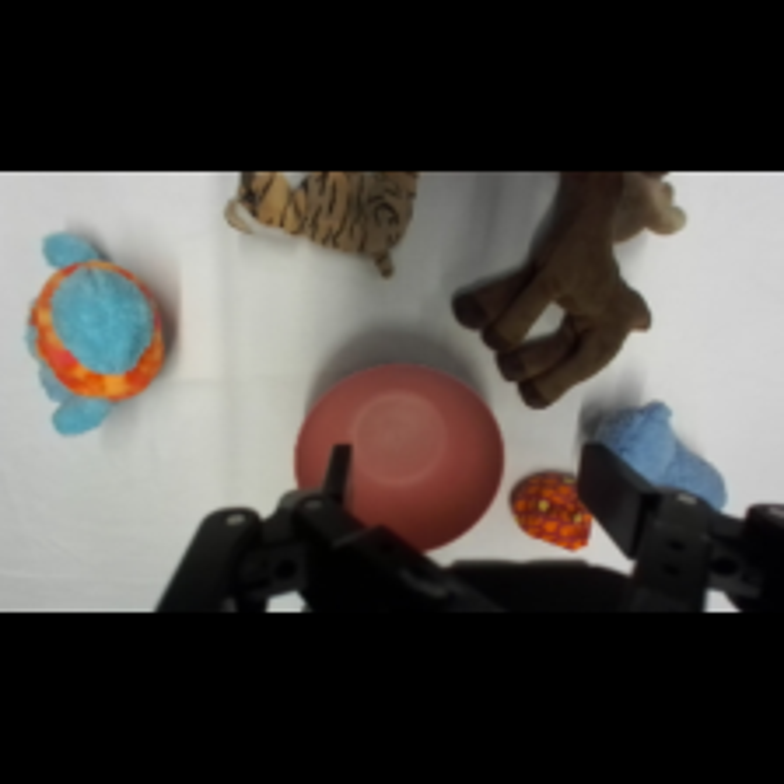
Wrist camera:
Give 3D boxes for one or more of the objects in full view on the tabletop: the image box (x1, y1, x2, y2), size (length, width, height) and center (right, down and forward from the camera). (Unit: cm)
1. blue orange plush turtle: [28, 234, 164, 434], [15.7, 10.2, 8.9], [-23.6, -3.6, 34.3] cm
2. brown plush moose: [455, 172, 686, 410], [17.1, 12.6, 6.7], [14.4, -8.2, 34.4] cm
3. red bowl: [298, 364, 504, 550], [16.9, 15.8, 5.6], [1.2, 5.2, 38.8] cm

